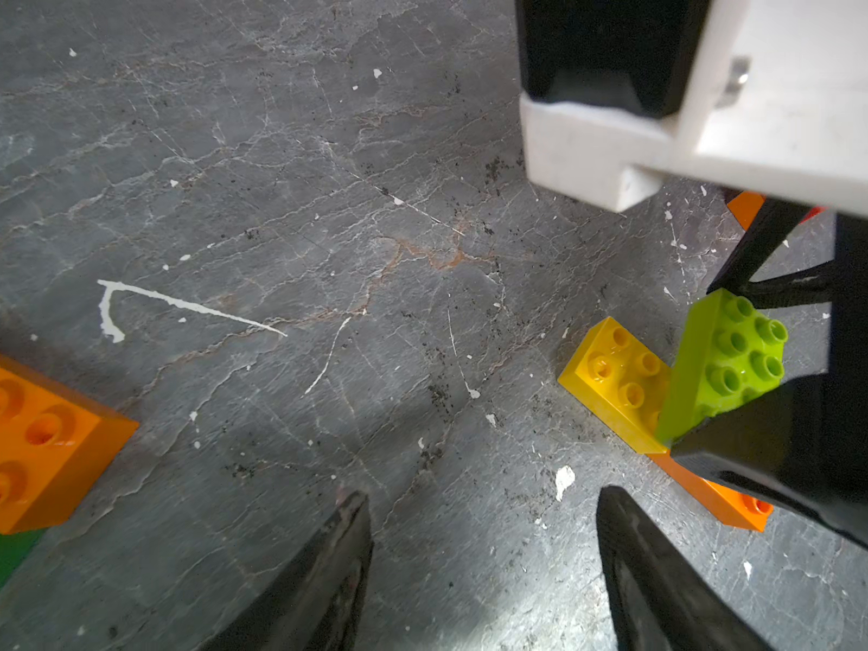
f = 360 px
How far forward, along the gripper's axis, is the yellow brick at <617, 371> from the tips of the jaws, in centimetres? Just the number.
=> 6.4
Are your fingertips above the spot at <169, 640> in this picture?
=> yes
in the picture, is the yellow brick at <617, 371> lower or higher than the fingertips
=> higher
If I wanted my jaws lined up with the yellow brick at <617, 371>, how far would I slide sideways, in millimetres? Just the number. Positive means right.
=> 54
